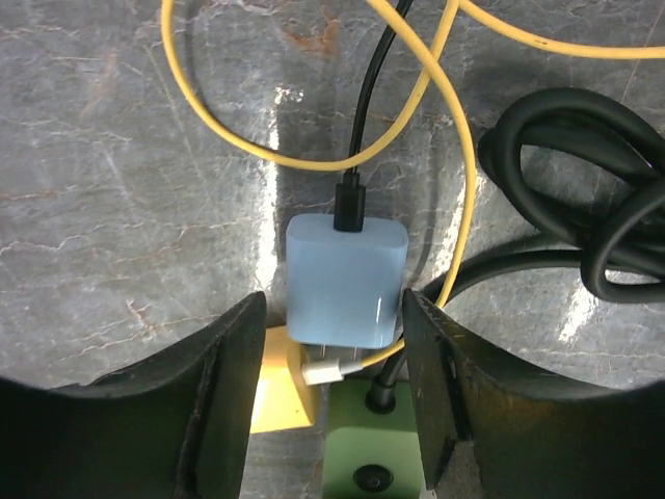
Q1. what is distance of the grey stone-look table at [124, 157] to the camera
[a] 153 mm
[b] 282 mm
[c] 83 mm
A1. [a] 153 mm

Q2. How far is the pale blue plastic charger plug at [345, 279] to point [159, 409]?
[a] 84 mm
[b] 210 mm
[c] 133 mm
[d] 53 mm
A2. [a] 84 mm

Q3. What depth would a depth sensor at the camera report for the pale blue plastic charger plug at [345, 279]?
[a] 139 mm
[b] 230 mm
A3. [a] 139 mm

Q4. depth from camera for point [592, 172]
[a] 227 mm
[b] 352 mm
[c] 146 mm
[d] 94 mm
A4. [c] 146 mm

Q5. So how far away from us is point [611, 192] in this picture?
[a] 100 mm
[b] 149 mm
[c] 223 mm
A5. [b] 149 mm

